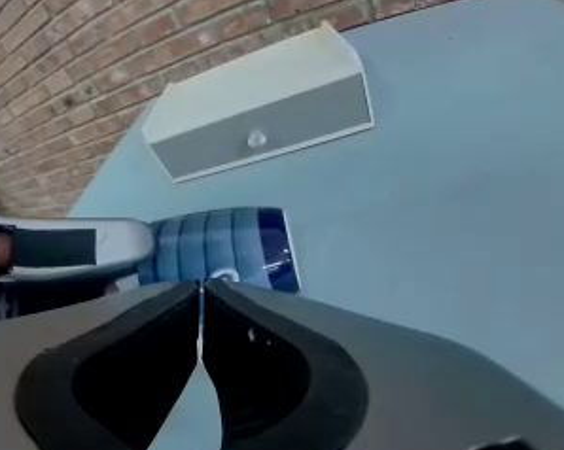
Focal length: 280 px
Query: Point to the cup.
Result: <226, 244>
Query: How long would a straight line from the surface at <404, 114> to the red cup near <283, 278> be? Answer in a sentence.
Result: This photo doesn't show any red cup.
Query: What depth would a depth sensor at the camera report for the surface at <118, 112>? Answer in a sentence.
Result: Measured from the camera, the surface at <118, 112> is 63.1 centimeters away.
